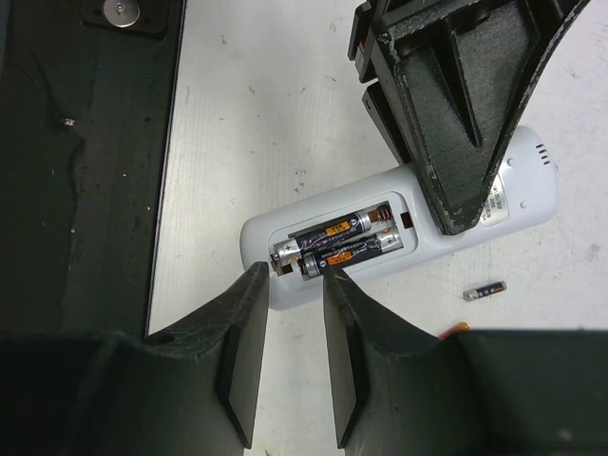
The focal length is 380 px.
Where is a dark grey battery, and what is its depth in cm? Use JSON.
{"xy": [368, 247], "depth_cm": 15.5}
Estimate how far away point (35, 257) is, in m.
0.295
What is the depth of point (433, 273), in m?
0.358
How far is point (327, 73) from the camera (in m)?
0.357
